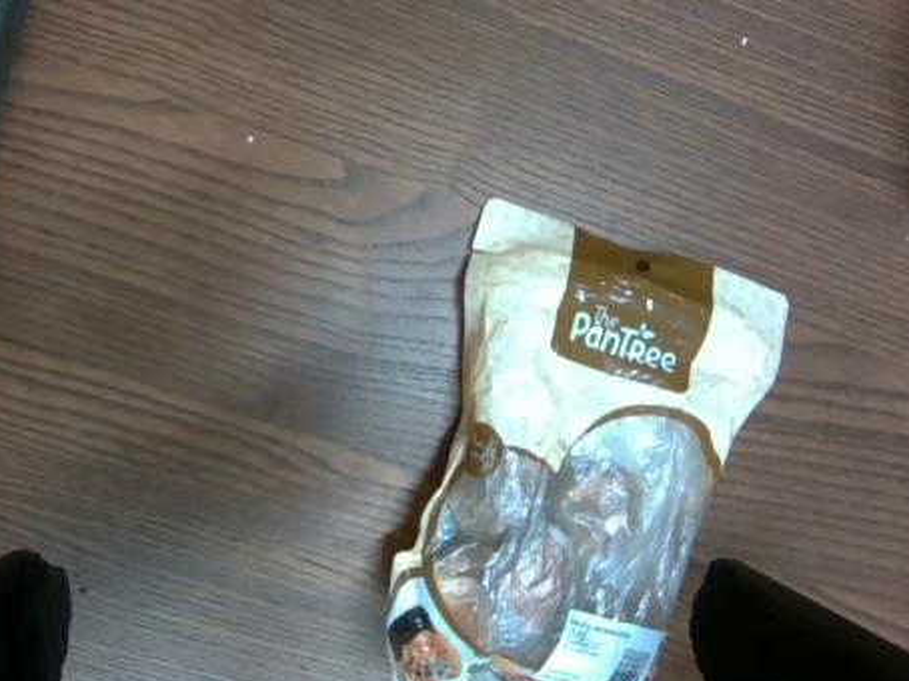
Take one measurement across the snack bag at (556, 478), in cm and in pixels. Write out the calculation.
Physical size ~ 11.6 cm
Edge pixels: (450, 452), (701, 514)
Size in pixels = sqrt((701 - 450)**2 + (514 - 452)**2) = 259 px
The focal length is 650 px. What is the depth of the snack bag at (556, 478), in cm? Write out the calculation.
Depth = focal length * physical size / size in pixels = 650 * 11.6 / 259 = 29.1 cm
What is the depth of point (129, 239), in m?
0.284
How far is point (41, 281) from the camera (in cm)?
28.1
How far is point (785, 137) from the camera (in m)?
0.313
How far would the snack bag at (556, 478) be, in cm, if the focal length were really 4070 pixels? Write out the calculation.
Depth = focal length * physical size / size in pixels = 4070 * 11.6 / 259 = 182.3 cm
